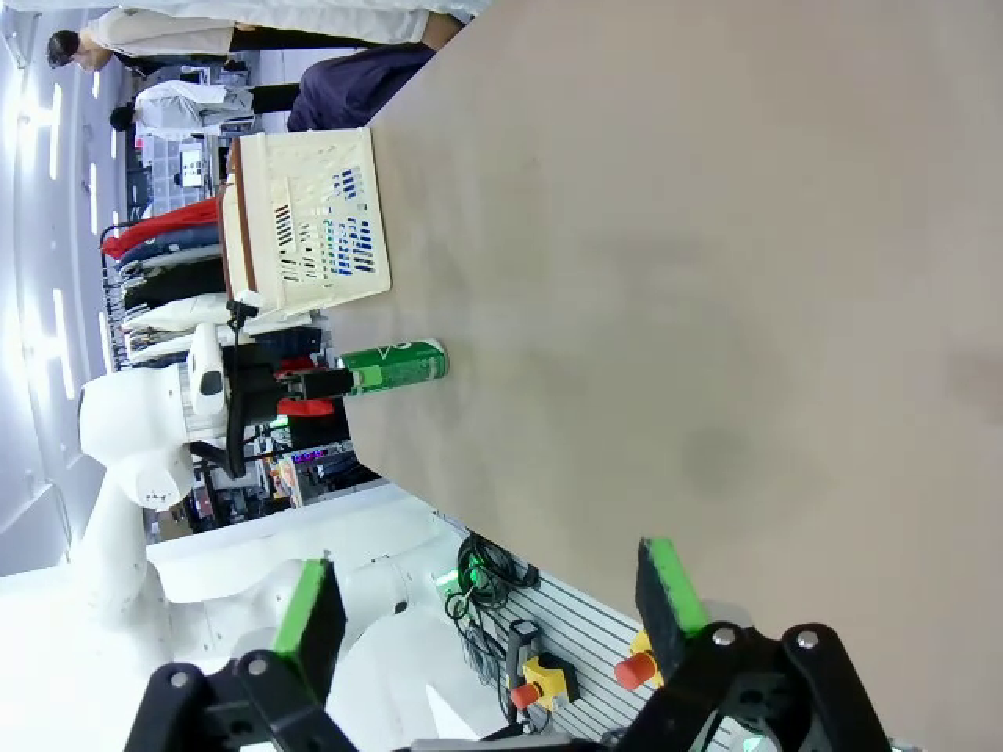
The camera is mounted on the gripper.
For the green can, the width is 5 centimetres.
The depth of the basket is 73 centimetres.
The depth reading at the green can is 64 centimetres.
